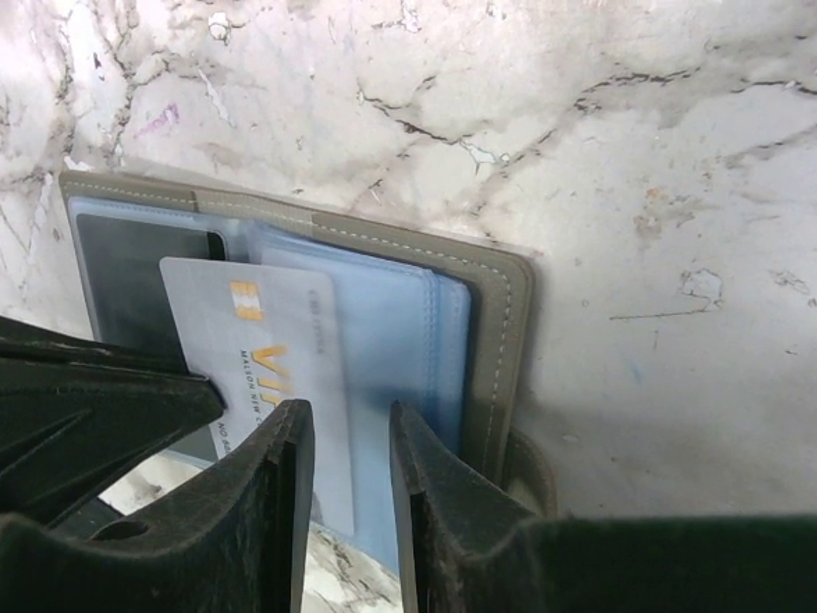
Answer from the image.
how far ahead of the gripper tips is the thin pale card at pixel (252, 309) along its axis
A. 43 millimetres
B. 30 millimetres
B
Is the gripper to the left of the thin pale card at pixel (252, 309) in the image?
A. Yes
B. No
B
